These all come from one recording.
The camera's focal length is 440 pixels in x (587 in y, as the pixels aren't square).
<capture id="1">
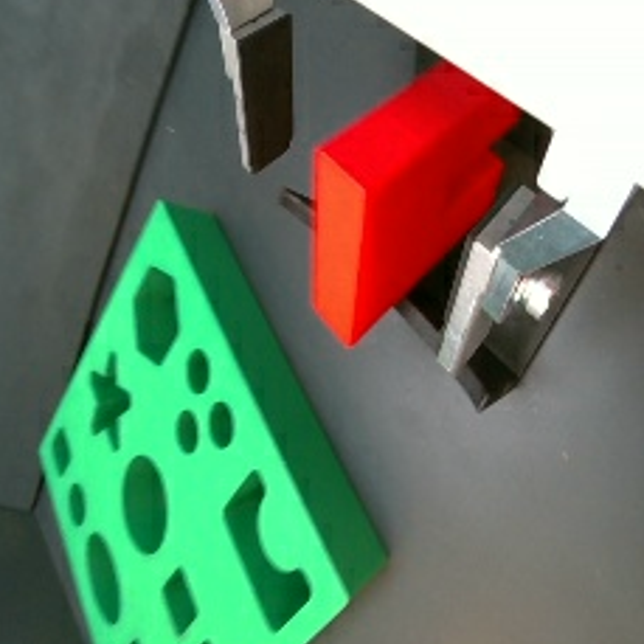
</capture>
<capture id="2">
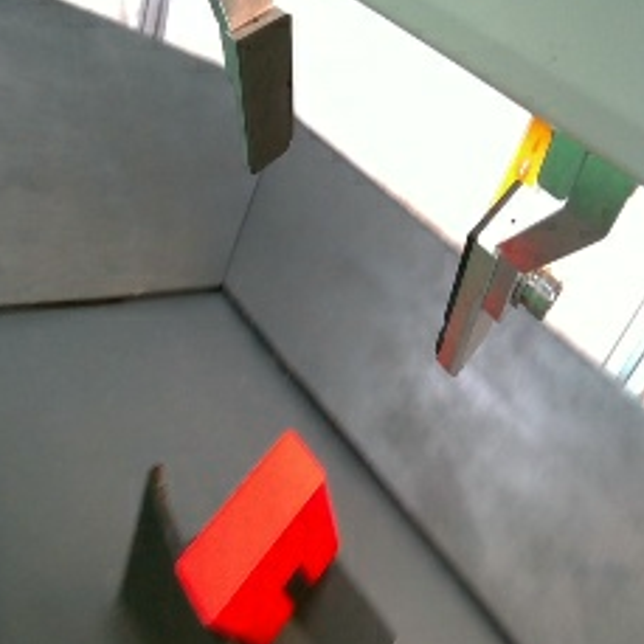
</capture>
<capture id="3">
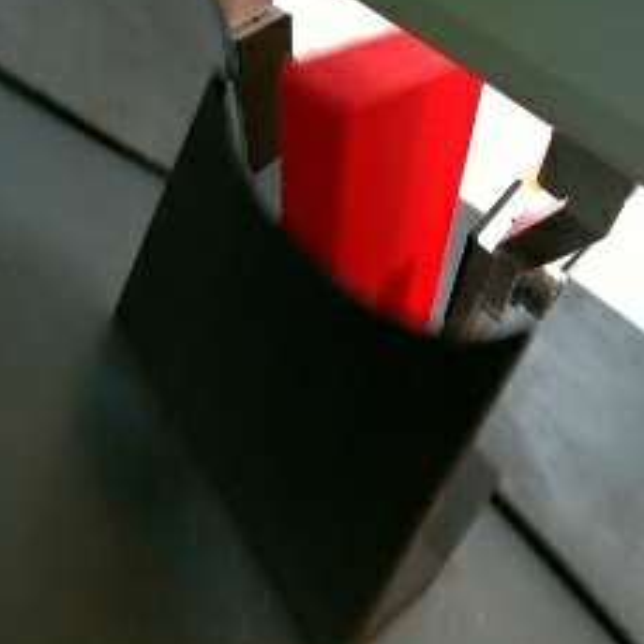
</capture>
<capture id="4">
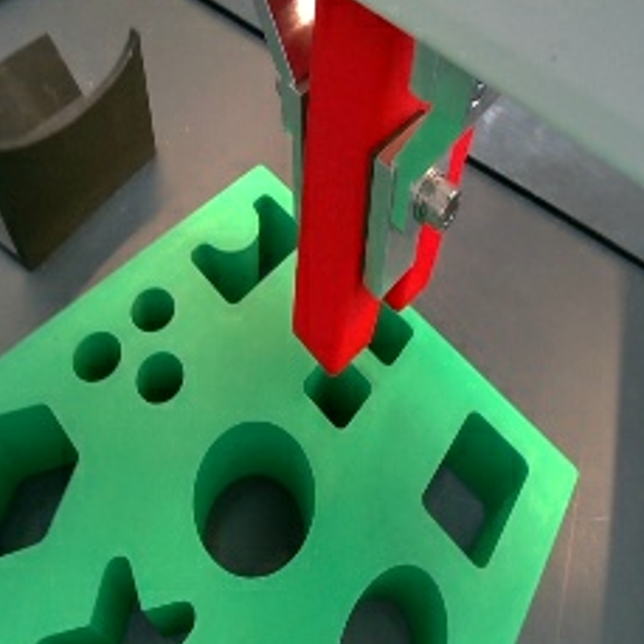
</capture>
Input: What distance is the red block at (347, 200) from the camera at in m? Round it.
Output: 0.13 m
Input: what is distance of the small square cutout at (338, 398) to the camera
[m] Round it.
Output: 0.25 m
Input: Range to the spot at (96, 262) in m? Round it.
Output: 0.30 m
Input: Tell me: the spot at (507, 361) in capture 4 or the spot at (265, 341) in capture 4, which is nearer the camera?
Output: the spot at (265, 341) in capture 4
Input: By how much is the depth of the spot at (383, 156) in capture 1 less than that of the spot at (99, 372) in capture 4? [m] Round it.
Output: 0.08 m
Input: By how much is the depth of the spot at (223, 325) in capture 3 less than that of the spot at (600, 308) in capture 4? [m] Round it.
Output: 0.21 m
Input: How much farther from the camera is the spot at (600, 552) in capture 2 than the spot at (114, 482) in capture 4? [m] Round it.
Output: 0.17 m
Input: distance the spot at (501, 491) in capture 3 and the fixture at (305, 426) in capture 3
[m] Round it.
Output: 0.23 m
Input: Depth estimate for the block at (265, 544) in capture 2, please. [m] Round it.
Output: 0.18 m
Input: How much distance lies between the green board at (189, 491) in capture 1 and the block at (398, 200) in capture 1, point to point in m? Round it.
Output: 0.21 m
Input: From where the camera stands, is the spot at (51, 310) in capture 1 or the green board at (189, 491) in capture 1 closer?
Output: the green board at (189, 491) in capture 1
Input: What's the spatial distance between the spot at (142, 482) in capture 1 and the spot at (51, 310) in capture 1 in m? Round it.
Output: 0.18 m
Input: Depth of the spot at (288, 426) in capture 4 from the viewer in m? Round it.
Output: 0.21 m
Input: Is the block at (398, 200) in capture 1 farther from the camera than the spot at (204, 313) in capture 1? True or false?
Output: false
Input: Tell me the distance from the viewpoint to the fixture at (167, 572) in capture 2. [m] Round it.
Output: 0.21 m
